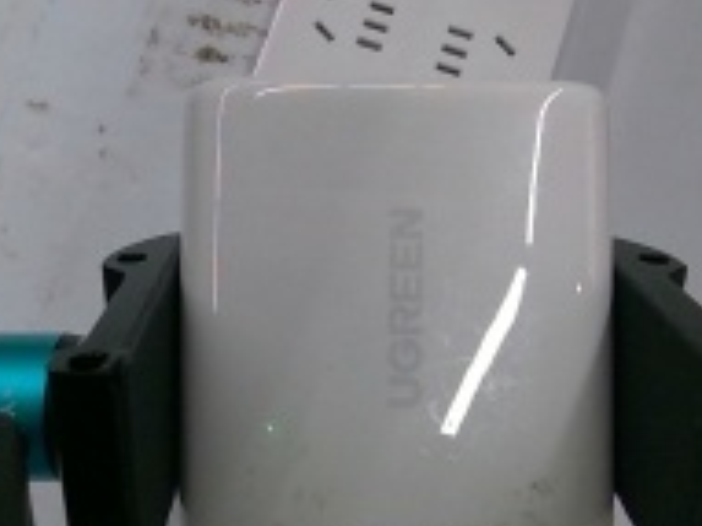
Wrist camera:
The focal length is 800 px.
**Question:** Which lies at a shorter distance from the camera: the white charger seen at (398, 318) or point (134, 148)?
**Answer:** the white charger seen at (398, 318)

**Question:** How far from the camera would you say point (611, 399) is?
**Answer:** approx. 8.3 centimeters

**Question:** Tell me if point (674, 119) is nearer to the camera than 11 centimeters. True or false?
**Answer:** false

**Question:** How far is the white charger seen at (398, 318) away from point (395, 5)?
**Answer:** approx. 19.0 centimeters

